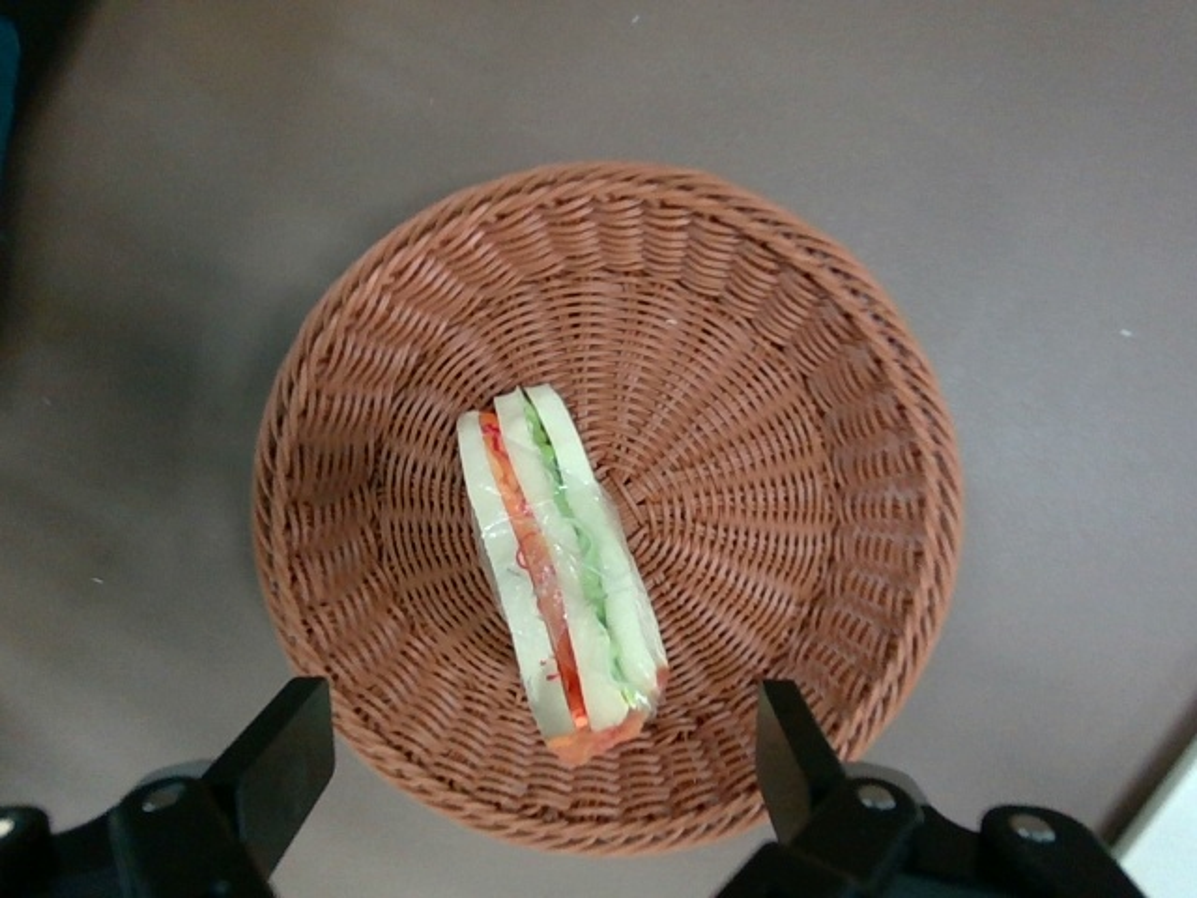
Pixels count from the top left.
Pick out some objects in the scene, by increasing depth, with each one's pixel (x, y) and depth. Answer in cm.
1. wrapped sandwich: [576, 607]; 25.6 cm
2. brown wicker basket: [775, 448]; 32.7 cm

